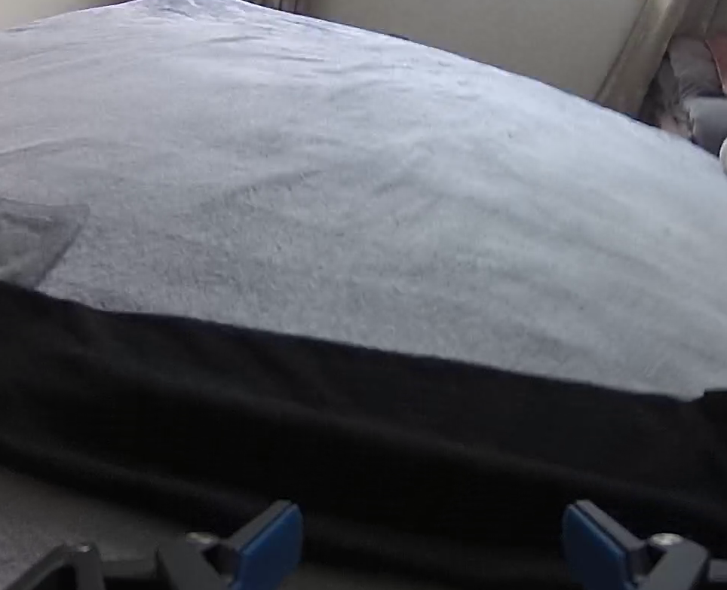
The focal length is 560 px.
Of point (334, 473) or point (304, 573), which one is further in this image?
point (334, 473)

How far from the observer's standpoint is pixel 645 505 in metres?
0.192

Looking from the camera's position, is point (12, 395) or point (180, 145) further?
point (180, 145)

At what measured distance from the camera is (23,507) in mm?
150

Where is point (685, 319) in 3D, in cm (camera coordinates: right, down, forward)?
(24.0, 1.3, 37.4)

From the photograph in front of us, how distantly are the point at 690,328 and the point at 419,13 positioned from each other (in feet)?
7.208

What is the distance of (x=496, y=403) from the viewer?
23.6cm

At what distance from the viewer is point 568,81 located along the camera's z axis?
2.193 metres

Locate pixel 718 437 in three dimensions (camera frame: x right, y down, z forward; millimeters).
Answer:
(192, 73, 255)

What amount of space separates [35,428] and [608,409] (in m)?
0.249

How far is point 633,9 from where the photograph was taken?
1976 millimetres

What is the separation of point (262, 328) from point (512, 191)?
1.075 feet

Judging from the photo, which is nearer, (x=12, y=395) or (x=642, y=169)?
(x=12, y=395)

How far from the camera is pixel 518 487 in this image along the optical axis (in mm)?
188

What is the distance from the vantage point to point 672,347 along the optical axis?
0.330 metres

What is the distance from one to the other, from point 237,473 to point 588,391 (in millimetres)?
172

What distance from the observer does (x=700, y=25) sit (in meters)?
1.816
